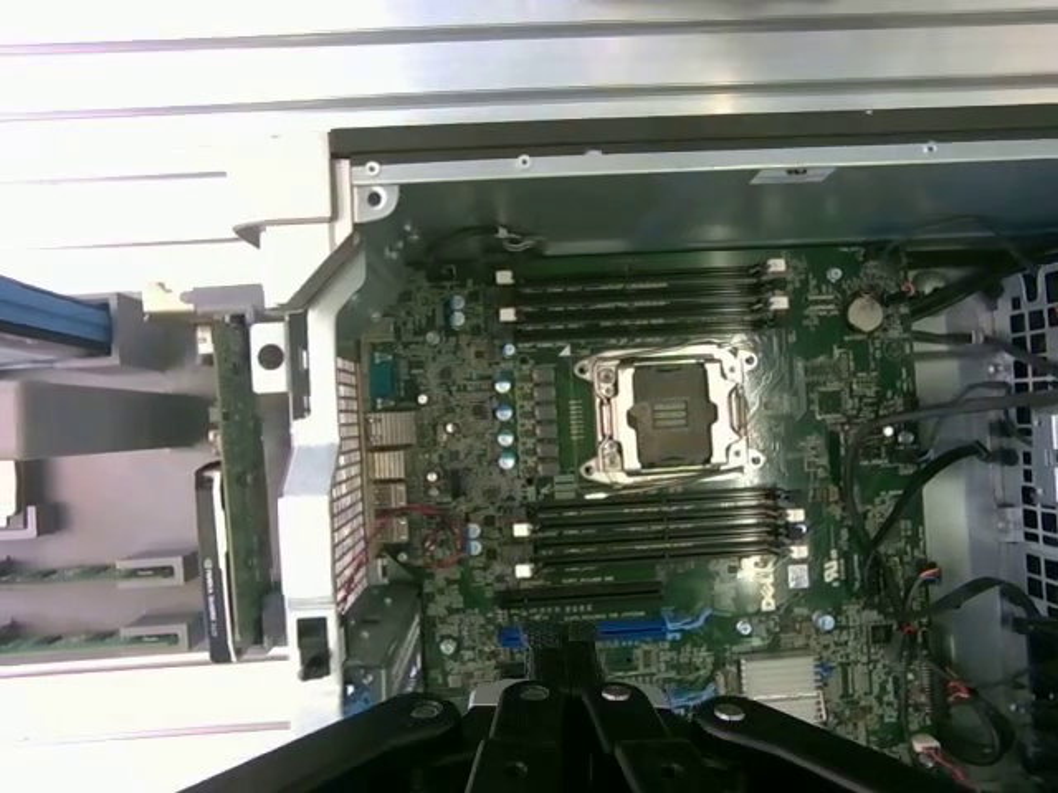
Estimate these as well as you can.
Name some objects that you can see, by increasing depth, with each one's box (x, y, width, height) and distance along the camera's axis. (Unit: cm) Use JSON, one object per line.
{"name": "blue plastic part", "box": [342, 689, 32, 28], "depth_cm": 24.1}
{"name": "blue plastic part", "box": [0, 276, 112, 73], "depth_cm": 28.7}
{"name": "black cable", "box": [423, 225, 116, 39], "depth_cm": 32.5}
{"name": "black cable", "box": [911, 330, 147, 48], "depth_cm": 34.2}
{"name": "black cable", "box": [863, 441, 127, 141], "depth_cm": 35.1}
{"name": "blue plastic part", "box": [668, 682, 51, 28], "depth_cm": 35.3}
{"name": "blue plastic part", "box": [498, 608, 214, 41], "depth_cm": 35.4}
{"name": "black memory slot", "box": [496, 582, 167, 28], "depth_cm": 35.6}
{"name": "black cable", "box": [841, 390, 217, 228], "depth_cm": 35.7}
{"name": "green motherboard", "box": [342, 248, 572, 504], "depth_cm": 35.9}
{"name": "black memory slot", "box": [532, 510, 253, 38], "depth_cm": 36.0}
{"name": "black cable", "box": [921, 577, 120, 41], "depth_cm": 36.1}
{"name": "black memory slot", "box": [534, 532, 246, 36], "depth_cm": 36.1}
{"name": "black memory slot", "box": [517, 294, 247, 30], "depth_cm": 36.2}

